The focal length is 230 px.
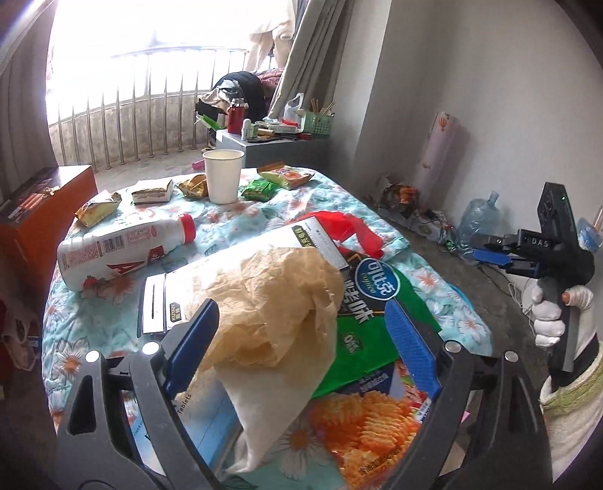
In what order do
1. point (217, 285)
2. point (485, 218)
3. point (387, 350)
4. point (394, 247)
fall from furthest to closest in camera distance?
point (485, 218) → point (394, 247) → point (387, 350) → point (217, 285)

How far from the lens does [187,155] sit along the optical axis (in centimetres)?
187.4

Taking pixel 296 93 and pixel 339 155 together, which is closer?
pixel 296 93

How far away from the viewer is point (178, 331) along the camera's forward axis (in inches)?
3.07

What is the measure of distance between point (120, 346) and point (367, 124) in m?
1.457

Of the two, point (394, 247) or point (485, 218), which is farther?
point (485, 218)

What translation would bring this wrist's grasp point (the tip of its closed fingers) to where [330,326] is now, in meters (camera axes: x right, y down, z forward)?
(0.023, 0.037, 0.052)

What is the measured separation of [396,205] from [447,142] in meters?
0.579

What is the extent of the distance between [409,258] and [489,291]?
123.9 cm

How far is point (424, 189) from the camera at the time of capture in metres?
1.427

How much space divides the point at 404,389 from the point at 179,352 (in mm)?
210

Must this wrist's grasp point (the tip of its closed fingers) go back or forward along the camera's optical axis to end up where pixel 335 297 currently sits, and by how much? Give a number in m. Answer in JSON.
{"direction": "forward", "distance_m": 0.064}

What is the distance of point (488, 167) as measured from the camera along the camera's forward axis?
115.4 centimetres

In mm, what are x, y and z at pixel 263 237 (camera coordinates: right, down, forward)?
(-43, -3, 248)

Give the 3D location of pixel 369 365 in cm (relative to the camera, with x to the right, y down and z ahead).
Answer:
(6.3, 11.9, 19.1)

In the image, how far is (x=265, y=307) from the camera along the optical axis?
0.498ft

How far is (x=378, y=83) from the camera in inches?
42.19

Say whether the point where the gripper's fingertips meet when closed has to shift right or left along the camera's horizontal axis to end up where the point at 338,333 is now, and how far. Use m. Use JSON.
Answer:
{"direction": "right", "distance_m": 0.034}

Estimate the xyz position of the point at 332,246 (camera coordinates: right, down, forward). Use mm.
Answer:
(29, 7, 235)

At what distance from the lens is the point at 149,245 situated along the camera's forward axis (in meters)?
0.238

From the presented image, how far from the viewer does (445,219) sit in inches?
55.92

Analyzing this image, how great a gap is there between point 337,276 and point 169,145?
231.1cm

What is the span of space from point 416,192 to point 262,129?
1020mm

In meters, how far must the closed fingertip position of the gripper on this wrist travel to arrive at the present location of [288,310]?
0.047

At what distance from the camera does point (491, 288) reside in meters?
1.103

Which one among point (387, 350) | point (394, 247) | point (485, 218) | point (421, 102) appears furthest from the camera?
point (421, 102)

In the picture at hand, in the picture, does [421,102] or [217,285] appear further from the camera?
[421,102]
